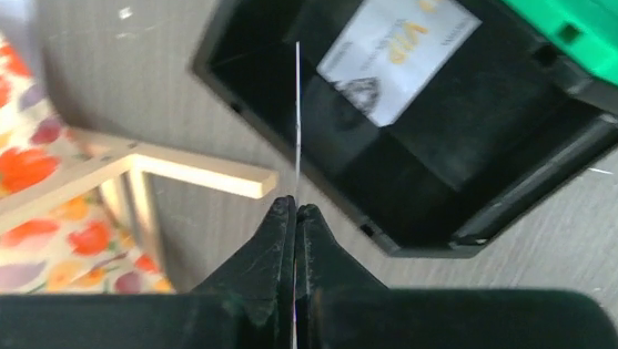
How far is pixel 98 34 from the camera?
0.377 meters

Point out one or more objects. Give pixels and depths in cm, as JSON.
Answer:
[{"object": "thin credit card", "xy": [297, 108], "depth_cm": 26.1}, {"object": "black bin", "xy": [243, 74], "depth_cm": 25.3}]

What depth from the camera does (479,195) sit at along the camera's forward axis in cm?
25.2

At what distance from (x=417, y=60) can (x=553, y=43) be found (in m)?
0.105

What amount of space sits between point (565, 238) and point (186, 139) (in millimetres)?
270

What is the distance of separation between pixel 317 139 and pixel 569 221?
14.5 cm

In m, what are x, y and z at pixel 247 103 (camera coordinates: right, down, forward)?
(-0.030, -0.035, 0.237)

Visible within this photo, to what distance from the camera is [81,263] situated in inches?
13.70

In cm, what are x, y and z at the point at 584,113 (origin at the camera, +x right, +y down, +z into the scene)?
(11.8, -2.6, 20.5)

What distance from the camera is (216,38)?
9.01 inches

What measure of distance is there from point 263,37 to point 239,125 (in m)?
0.092

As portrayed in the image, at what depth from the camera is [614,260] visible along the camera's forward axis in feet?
0.852

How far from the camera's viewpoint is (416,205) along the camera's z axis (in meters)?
0.254

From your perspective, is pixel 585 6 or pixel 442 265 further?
pixel 442 265

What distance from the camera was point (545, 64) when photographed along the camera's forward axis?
16.6cm

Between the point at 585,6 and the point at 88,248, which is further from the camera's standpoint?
the point at 88,248

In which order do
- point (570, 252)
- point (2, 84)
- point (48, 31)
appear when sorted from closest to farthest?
point (570, 252) → point (2, 84) → point (48, 31)

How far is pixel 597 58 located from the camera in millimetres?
157
